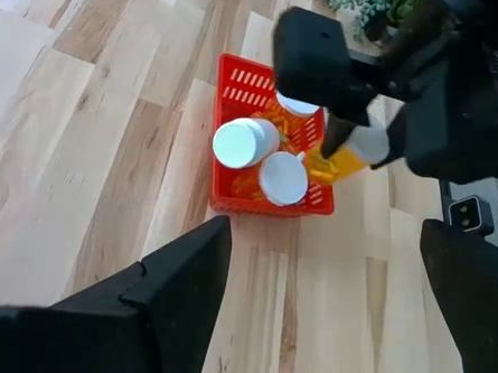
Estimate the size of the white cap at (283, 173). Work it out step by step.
Actual size: about 4.6 cm
Endpoints: (283, 151), (283, 205)
Apparent size = 205 - 151 = 54 px
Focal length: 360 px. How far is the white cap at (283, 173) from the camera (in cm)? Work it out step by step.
Depth = focal length * actual size / apparent size = 360 * 4.6 / 54 = 30.7 cm
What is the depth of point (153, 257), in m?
0.076
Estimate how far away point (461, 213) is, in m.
0.469
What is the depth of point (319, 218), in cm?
39.4
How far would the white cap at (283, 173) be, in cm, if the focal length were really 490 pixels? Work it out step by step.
Depth = focal length * actual size / apparent size = 490 * 4.6 / 54 = 41.7 cm
